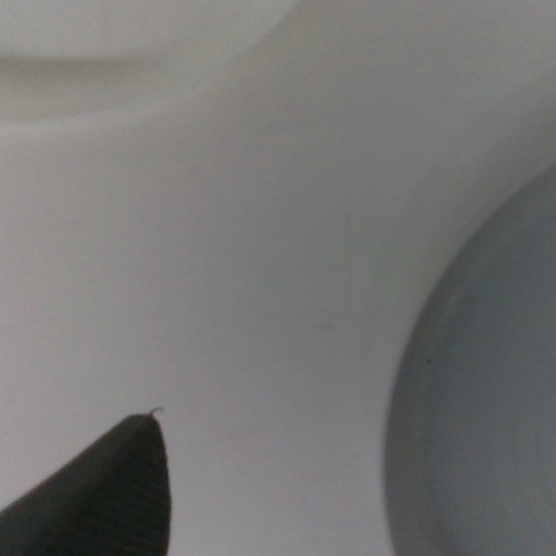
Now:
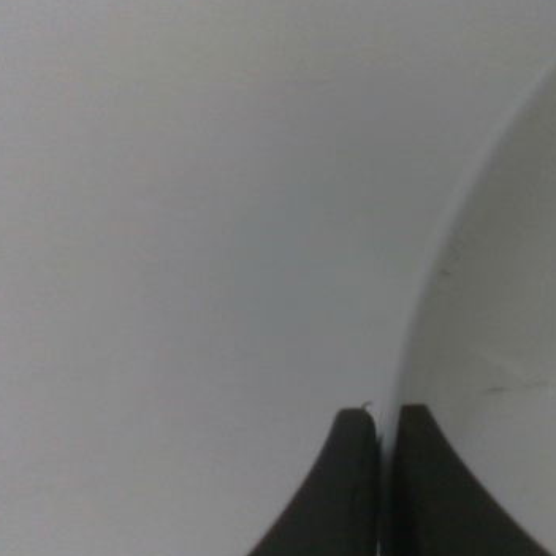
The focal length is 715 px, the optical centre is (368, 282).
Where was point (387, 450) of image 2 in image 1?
on the gripper
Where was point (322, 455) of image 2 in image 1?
on the gripper
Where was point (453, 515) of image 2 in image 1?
on the gripper
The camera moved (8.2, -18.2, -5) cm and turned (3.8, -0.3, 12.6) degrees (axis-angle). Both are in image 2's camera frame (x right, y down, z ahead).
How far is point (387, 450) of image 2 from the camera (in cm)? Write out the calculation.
Match in image 1: it moves with the camera, so can't triangulate
Estimated depth ≈ 11.9 cm
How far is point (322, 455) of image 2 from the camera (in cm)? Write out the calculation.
Match in image 1: it moves with the camera, so can't triangulate
Estimated depth ≈ 9.9 cm
